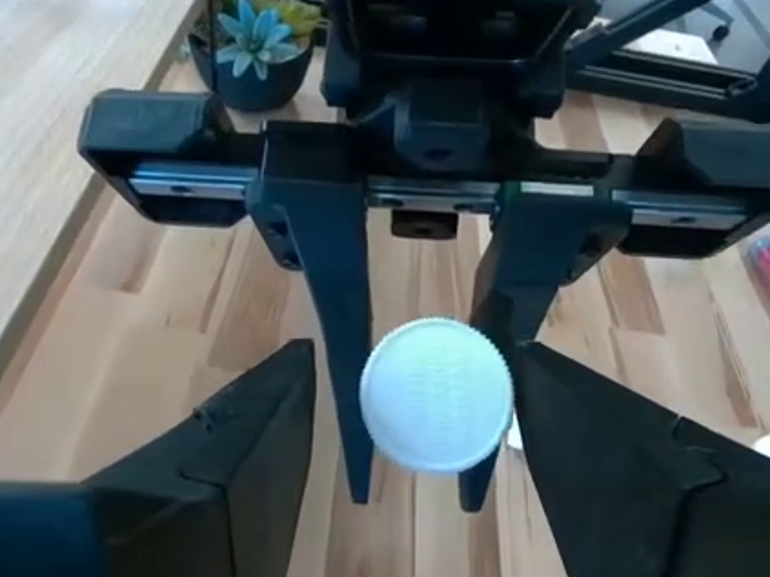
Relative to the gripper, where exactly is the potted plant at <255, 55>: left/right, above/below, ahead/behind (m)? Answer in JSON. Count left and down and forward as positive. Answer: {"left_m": 0.098, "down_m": -0.054, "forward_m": 0.366}
